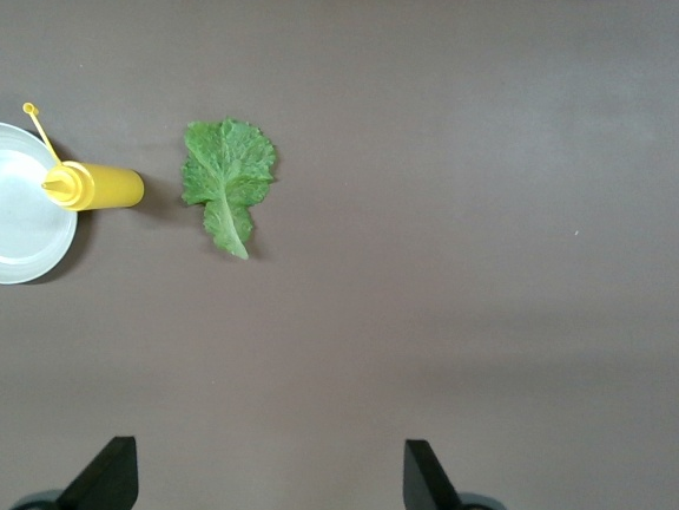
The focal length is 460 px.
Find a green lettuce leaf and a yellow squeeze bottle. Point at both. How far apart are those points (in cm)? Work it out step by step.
Green lettuce leaf: at (226, 176), depth ≈ 55.1 cm
Yellow squeeze bottle: at (80, 187), depth ≈ 43.3 cm
Offset in the image plane ≈ 12.5 cm
Depth offset = 55.1 − 43.3 = 11.8 cm
Straight-line distance = √(offset in the image plane² + depth offset²) = √(12.5² + 11.8²) = 17.2 cm
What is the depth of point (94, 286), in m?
0.601
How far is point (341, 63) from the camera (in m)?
0.545
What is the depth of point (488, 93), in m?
0.548
